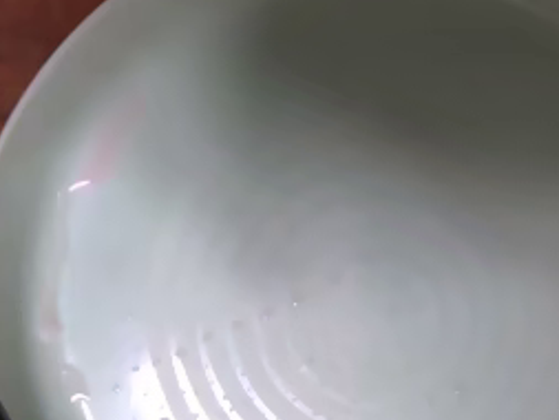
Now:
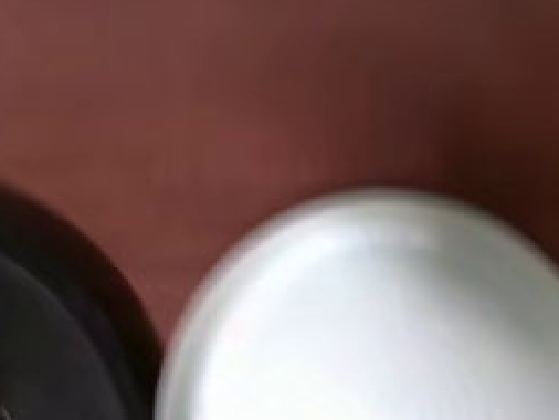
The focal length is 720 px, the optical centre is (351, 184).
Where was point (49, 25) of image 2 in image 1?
out of view
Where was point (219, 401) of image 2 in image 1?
[82, 297]
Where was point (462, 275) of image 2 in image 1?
[516, 77]
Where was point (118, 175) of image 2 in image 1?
out of view
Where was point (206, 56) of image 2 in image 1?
out of view
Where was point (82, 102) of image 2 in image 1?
out of view
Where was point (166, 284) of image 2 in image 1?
out of view
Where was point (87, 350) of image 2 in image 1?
out of view
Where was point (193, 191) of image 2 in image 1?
out of view
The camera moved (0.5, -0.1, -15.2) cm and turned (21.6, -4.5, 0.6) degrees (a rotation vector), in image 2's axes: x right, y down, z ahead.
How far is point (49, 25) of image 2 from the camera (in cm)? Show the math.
In image 1: out of view, so can't triangulate
Depth by eye ≈ 39.4 cm
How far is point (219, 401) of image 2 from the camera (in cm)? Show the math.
In image 1: (82, 297)
Lens distortion: small
Without the rotation = (82, 297) rotated by (-21.6, 4.5, -0.6) degrees = (115, 603)
Parallax in y = 603 − 401 = 202 px
Pixels from centre = 603 − 184 = 419 px
Depth = (focal length × move down − pixels from centre × move ahead) ÷ parallax = (720 × (-0.1) − 419 × (-15.2)) ÷ 202 = (-72 − (-6368.8)) ÷ 202 = 6296.8 ÷ 202 = 31.2 cm
